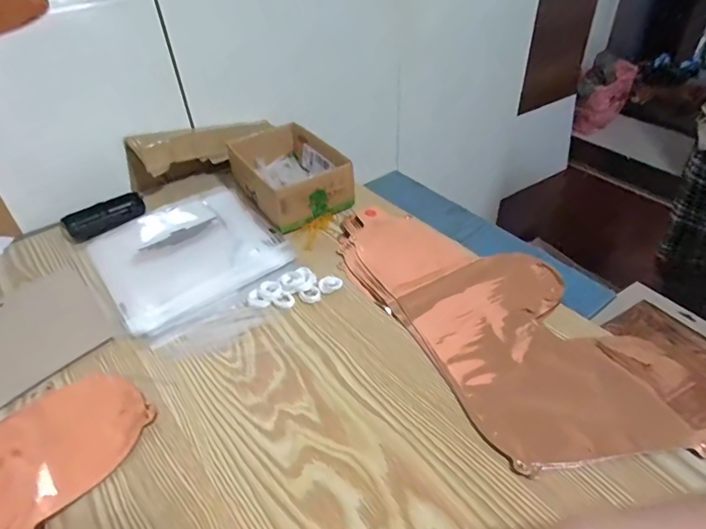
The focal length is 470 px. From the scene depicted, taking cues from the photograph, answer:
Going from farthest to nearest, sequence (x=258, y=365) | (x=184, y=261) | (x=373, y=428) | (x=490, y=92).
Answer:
(x=490, y=92)
(x=184, y=261)
(x=258, y=365)
(x=373, y=428)

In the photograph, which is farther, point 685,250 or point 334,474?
point 685,250

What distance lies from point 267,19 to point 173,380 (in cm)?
131.6

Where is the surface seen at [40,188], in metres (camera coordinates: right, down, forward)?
(-0.457, -0.111, 0.682)

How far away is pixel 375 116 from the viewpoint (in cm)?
148.4

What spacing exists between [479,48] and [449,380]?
98.5 centimetres

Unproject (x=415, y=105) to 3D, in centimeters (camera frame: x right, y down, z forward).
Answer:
(18.2, -46.8, 137.1)

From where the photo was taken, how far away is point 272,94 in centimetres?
160.4

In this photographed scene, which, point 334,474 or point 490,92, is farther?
point 490,92

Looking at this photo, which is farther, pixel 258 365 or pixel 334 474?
pixel 258 365

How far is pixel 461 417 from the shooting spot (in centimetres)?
43.3

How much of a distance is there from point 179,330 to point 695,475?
1.676 feet

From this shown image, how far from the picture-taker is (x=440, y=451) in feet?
1.348

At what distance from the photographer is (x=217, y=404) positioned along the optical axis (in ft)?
1.501

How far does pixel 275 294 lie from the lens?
55.9 cm

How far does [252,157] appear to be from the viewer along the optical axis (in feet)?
2.489

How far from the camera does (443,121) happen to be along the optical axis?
1376mm

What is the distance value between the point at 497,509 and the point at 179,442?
0.925 feet

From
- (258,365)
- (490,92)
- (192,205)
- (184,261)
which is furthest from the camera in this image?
(490,92)

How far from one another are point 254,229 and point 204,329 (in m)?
0.180

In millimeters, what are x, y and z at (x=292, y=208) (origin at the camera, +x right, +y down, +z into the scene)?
(-83, -77, 641)

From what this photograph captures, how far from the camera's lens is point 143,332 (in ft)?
1.720
